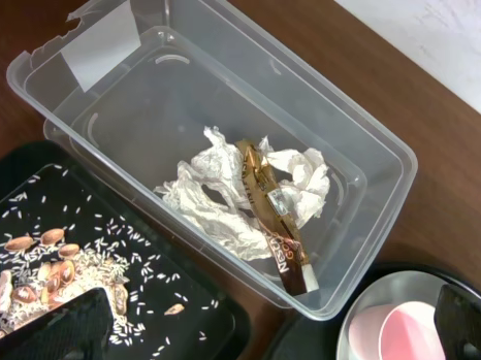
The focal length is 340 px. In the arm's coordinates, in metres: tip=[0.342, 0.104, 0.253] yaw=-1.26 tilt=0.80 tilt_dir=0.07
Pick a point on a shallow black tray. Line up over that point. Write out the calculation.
Shallow black tray: pixel (38, 170)
Going straight down, the gripper lands at: (210, 295)
Gap right in the picture ~ -0.177 m
Gap up in the picture ~ 0.115 m
Picture right, in the arm's axes = (cos(yaw), sin(yaw)) = (cos(-1.26), sin(-1.26)) = (0.306, -0.952)
Picture up, in the arm's axes = (-sin(yaw), cos(yaw)) = (0.952, 0.306)
Move = gap right * picture right + gap up * picture up = -0.177 * (0.306, -0.952) + 0.115 * (0.952, 0.306) = (0.055, 0.204) m
Goal = tip + move = (0.342, 0.104) + (0.055, 0.204) = (0.397, 0.308) m
Distance to move = sqrt(0.055**2 + 0.204**2) = 0.211 m
Lined up already (within 0.02 m)? 0.211 >= 0.02, so no
